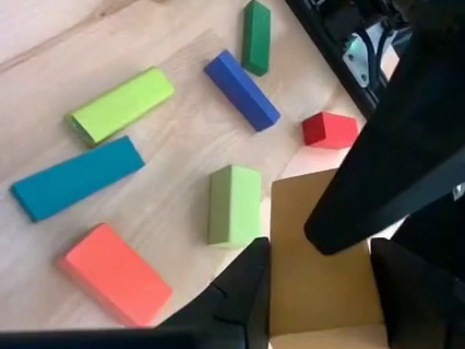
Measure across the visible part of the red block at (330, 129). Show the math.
Real size ≈ 3.7 cm
Edges: (330, 113), (330, 148)
Size in pixels = 148 − 113 = 35 px
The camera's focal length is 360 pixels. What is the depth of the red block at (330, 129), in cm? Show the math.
Depth = focal length × real size ÷ size in pixels = 360 × 3.7 ÷ 35 = 38.1 cm
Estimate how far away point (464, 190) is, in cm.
15.7
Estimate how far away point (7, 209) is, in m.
0.195
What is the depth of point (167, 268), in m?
0.251
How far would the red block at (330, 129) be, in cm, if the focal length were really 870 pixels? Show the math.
Depth = focal length × real size ÷ size in pixels = 870 × 3.7 ÷ 35 = 92.0 cm
